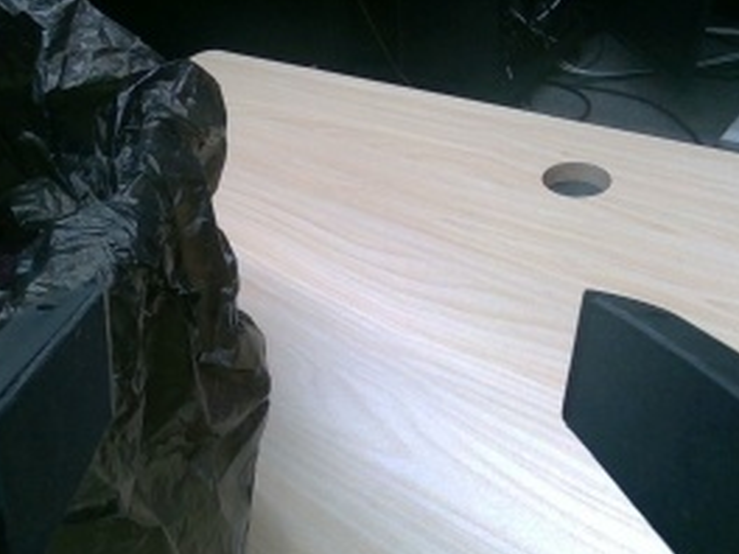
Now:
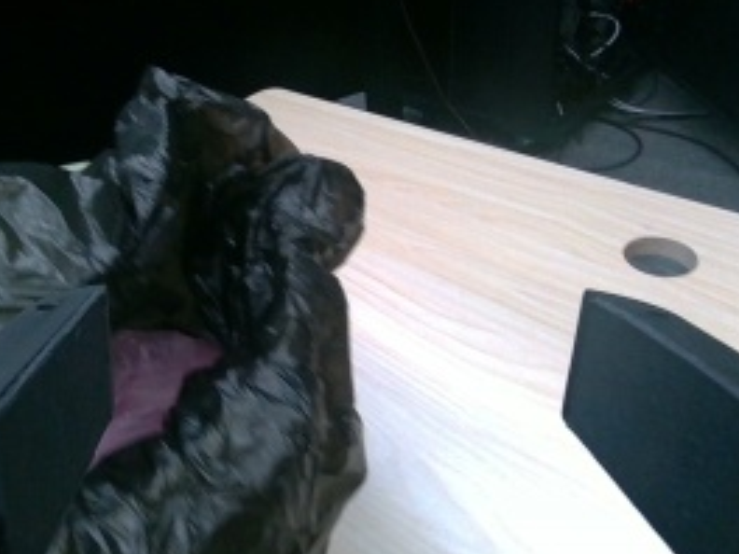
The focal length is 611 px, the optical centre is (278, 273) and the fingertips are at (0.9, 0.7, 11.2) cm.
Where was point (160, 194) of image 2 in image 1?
[46, 88]
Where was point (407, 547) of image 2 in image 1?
[324, 456]
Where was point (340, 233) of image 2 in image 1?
[205, 129]
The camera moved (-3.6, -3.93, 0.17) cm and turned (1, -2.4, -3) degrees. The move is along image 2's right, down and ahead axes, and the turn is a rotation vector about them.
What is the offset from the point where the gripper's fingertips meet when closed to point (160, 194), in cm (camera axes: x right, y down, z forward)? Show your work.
Same point in image 1: (46, 88)
Lens distortion: small
With the camera's turn undone = (46, 88) rotated by (-1, 2.4, 3) degrees = (85, 91)
Parallax in y = 91 − 194 = -103 px
Pixels from centre = 91 − 273 = -182 px
Depth = (focal length × move down − pixels from centre × move ahead) / parallax = (611 × (-3.93) − (-182) × 0.17) / (-103) = (-2401.23 − (-30.94)) / (-103) = -2370.29 / (-103) = 23.0 cm
Right of the camera = (x − centre x) × depth / focal length = (160 − 278) × 23.0 / 611 = -4.4 cm
Down from the camera = (y − centre y) × depth / focal length = (194 − 273) × 23.0 / 611 = -3.0 cm
From the fingertips = (right, down, depth) − fingertips = (-4.4, -3.0, 23.0) − (0.9, 0.7, 11.2) = (-5.3, -3.7, 11.8) cm
Between the fingers? no
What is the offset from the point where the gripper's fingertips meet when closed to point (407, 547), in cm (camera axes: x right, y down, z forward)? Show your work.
Same point in image 1: (324, 456)
Lens distortion: small
With the camera's turn undone = (324, 456) rotated by (-1, 2.4, 3) degrees = (340, 471)
Parallax in y = 471 − 547 = -76 px
Pixels from centre = 471 − 273 = 198 px
Depth = (focal length × move down − pixels from centre × move ahead) / parallax = (611 × (-3.93) − 198 × 0.17) / (-76) = (-2401.23 − 33.66) / (-76) = -2434.89 / (-76) = 32.0 cm
Right of the camera = (x − centre x) × depth / focal length = (407 − 278) × 32.0 / 611 = 6.8 cm
Down from the camera = (y − centre y) × depth / focal length = (547 − 273) × 32.0 / 611 = 14.4 cm
From the fingertips = (right, down, depth) − fingertips = (6.8, 14.4, 32.0) − (0.9, 0.7, 11.2) = (5.9, 13.7, 20.8) cm
Between the fingers? no
